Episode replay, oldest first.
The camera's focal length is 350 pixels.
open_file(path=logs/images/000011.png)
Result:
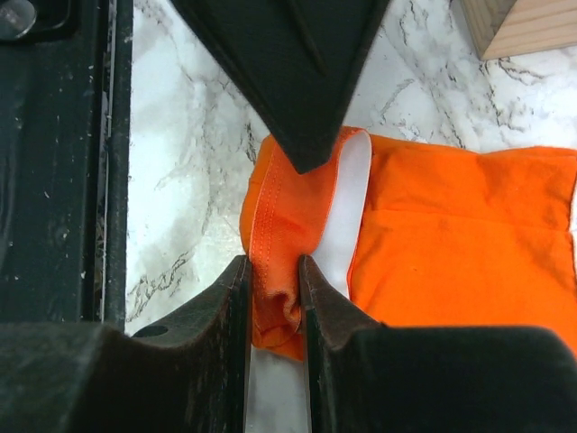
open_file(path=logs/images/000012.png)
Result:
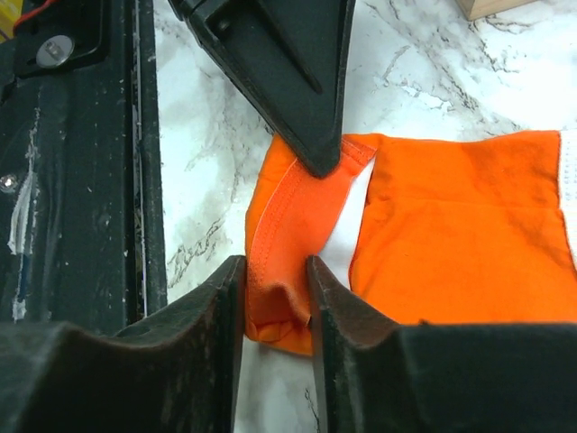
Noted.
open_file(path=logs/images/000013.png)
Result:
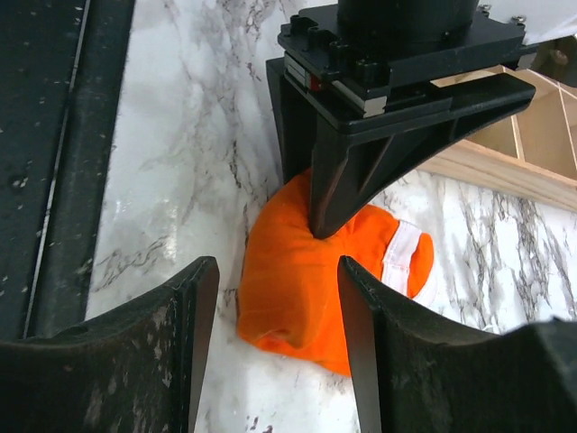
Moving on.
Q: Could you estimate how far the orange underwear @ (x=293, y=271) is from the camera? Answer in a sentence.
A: The camera's distance to the orange underwear @ (x=293, y=271) comes out to 17.5 cm.
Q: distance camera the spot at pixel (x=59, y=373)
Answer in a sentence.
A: Looking through the camera, the spot at pixel (x=59, y=373) is about 4.9 cm away.
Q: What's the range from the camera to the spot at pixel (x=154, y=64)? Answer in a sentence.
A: The spot at pixel (x=154, y=64) sits 20.4 cm from the camera.
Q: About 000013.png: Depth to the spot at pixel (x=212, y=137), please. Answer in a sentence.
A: The camera sees the spot at pixel (x=212, y=137) at a depth of 21.2 cm.
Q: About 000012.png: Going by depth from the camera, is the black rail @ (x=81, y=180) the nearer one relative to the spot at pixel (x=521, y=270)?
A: No.
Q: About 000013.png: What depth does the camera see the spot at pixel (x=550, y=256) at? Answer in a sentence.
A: The estimated depth of the spot at pixel (x=550, y=256) from the camera is 38.8 cm.
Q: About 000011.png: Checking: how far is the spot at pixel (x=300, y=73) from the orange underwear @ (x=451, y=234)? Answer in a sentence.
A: The segment joining the spot at pixel (x=300, y=73) and the orange underwear @ (x=451, y=234) has a length of 9.3 cm.
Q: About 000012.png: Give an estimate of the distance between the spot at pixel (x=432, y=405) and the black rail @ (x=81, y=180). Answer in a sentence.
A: distance from the spot at pixel (x=432, y=405) to the black rail @ (x=81, y=180) is roughly 23.4 cm
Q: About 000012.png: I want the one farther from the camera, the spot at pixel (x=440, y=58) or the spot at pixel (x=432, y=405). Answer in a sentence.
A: In terms of distance to the camera, between the spot at pixel (x=440, y=58) and the spot at pixel (x=432, y=405) the larger belongs to the spot at pixel (x=440, y=58).
